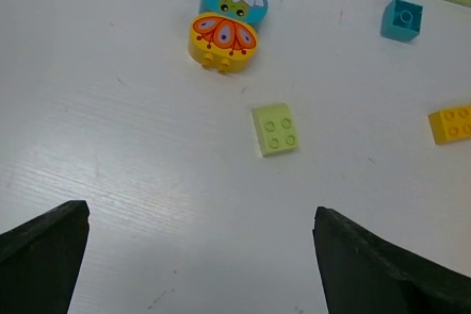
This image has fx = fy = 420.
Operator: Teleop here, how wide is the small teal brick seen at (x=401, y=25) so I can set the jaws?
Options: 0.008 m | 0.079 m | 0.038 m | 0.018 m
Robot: 0.038 m
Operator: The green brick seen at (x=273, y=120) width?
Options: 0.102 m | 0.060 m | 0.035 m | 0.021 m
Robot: 0.035 m
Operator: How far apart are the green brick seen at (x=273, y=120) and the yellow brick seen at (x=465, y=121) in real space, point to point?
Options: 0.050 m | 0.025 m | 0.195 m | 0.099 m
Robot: 0.195 m
